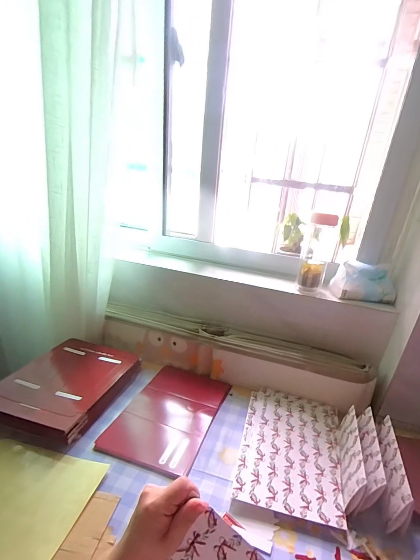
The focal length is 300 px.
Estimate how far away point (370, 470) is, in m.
0.468
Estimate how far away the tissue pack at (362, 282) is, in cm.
70.7
